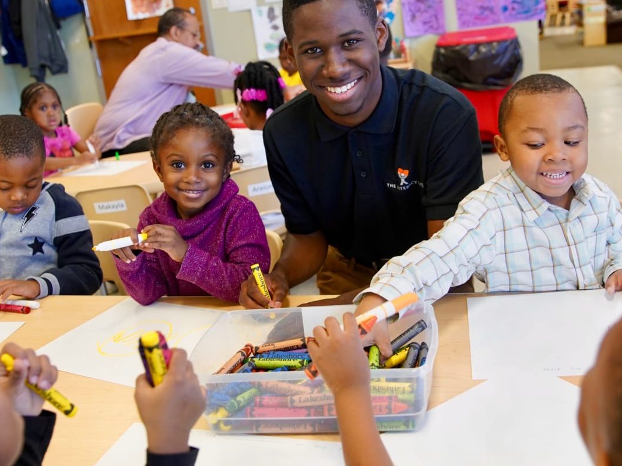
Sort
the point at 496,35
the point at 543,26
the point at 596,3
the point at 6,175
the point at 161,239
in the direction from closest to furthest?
1. the point at 161,239
2. the point at 6,175
3. the point at 496,35
4. the point at 596,3
5. the point at 543,26

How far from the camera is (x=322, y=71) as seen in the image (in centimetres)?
149

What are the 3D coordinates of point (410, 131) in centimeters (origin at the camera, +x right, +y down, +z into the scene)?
(23, -24, 158)

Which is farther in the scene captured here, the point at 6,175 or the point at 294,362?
the point at 6,175

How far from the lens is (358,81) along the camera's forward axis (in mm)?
1511

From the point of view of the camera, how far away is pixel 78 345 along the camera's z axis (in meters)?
1.35

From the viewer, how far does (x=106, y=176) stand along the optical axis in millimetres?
2878

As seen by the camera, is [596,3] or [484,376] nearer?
[484,376]

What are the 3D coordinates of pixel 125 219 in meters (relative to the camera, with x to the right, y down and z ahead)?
(-0.67, -0.05, 2.44)

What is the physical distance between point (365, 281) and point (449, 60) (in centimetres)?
359

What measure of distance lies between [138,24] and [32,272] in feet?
14.6

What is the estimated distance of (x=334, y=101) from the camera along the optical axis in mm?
1531

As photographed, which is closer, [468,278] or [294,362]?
[294,362]

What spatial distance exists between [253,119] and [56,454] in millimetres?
2328

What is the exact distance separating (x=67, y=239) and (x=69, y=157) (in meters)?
1.78

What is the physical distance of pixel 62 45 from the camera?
604 cm

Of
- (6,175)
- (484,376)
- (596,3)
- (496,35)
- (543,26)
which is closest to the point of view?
(484,376)

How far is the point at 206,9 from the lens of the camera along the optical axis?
5.76 metres

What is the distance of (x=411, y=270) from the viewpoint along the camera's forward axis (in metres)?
1.25

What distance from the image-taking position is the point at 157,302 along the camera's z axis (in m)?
1.54

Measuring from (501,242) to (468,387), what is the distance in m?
0.43

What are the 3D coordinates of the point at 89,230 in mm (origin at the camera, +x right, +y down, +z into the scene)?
(-609, -7, 1867)

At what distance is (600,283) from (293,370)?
711 mm
